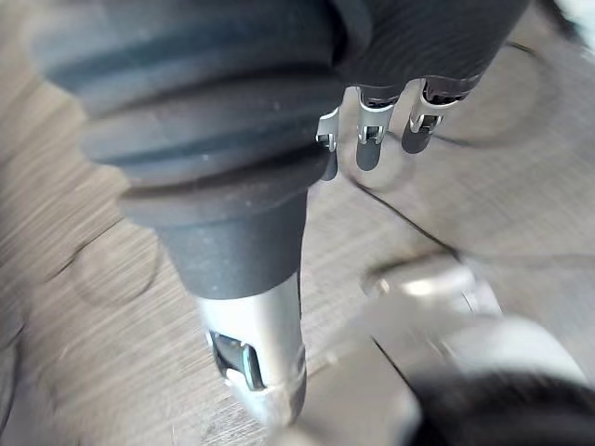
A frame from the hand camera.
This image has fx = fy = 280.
Operator: Given the surface at (369, 252) and the surface at (144, 20), return the one farther from the camera.
Robot: The surface at (369, 252).
Operator: Please compare the surface at (403, 58) and the surface at (526, 112) and say which is nearer to the camera.
Robot: The surface at (403, 58).
Operator: distance from camera to the surface at (491, 126) in centimetres?
Robot: 49.7 cm.
Operator: Range to the surface at (554, 93) in centimetres?
Robot: 47.8 cm.
Operator: Are the camera and the surface at (319, 315) separated by more than 90 cm? (Y/N)
Robot: N.
Operator: Please give distance of the surface at (319, 315) from the surface at (403, 58). (in centimetres)
Robot: 53.6 cm.
